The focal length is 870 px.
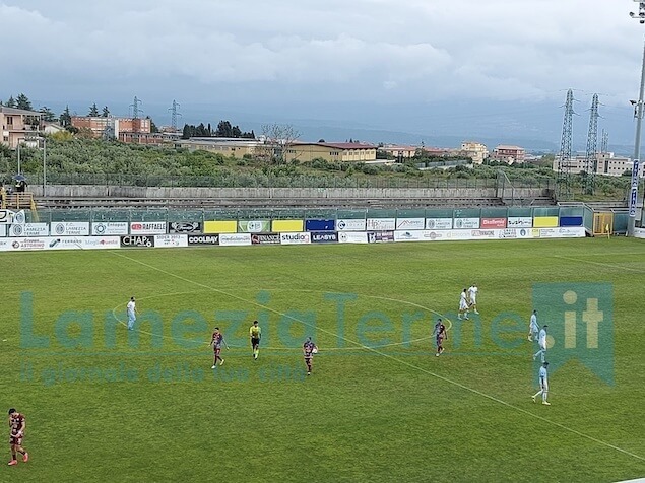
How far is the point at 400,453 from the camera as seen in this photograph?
21562mm

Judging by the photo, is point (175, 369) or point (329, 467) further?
point (175, 369)

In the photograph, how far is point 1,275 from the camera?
44.8 m

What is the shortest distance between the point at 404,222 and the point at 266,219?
11.2 metres

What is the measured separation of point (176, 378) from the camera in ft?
90.0

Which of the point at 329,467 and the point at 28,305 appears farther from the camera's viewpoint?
the point at 28,305

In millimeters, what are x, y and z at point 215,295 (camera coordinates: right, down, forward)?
(-5038, 2567, 41188)

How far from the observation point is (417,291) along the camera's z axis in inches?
1737

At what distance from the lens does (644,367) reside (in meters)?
30.3

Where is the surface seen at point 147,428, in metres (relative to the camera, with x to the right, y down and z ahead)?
(-4.56, 4.90, 22.78)

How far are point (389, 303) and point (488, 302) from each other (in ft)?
16.1

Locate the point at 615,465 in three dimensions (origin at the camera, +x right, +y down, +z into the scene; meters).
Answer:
(7.13, 5.46, 21.25)

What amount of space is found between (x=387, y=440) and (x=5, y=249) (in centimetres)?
3824

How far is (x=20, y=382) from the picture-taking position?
86.5ft

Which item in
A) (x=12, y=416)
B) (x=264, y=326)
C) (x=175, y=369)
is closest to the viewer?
(x=12, y=416)

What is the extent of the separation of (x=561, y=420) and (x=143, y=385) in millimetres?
12353

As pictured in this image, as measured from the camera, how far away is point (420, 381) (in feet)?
91.9

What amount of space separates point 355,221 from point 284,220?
5.68 m

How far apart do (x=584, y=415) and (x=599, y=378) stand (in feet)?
13.9

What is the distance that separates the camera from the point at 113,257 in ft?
173

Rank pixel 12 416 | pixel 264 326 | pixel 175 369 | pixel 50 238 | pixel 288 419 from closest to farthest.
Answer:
pixel 12 416
pixel 288 419
pixel 175 369
pixel 264 326
pixel 50 238

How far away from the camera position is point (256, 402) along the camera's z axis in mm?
25219

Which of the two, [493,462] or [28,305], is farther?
[28,305]
